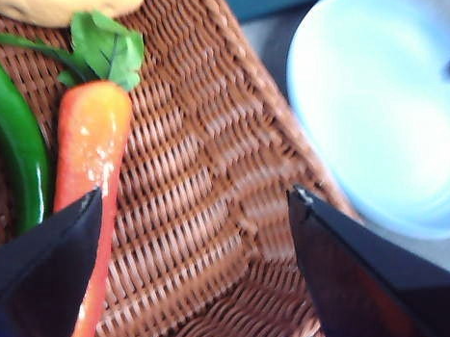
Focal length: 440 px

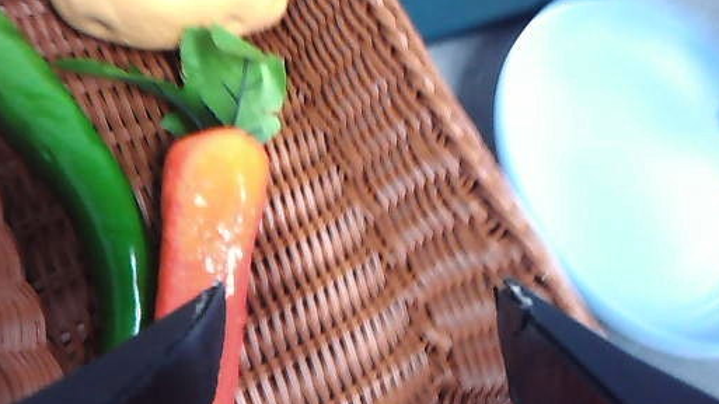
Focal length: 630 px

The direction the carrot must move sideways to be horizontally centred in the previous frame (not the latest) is right.
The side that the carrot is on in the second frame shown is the left.
